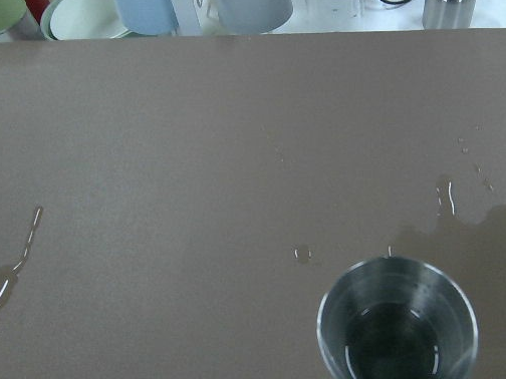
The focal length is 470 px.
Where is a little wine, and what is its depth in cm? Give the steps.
Position in the image: (397, 345)
Edge pixels: (347, 359), (438, 345)
Size in the image = √((438 − 347)² + (359 − 345)²) = 92 px
Real size ≈ 3.2 cm
Depth = focal length × real size / size in the image = 470 × 3.2 / 92 = 16.3 cm
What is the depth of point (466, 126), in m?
0.336
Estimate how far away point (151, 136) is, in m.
0.349
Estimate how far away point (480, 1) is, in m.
0.592
